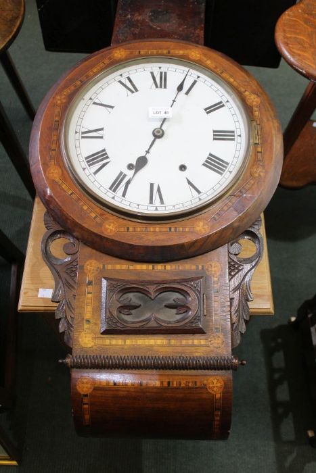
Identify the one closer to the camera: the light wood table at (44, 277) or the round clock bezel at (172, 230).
round clock bezel

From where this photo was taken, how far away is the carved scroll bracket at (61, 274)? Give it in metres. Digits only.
1.3

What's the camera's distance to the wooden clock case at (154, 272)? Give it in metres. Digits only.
1.3

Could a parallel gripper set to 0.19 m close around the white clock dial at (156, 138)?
nope

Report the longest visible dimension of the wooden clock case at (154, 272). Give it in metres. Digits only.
0.7

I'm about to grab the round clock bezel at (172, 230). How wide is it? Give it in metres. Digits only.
0.4

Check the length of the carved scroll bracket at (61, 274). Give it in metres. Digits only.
0.2

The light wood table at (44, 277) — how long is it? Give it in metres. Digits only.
0.5

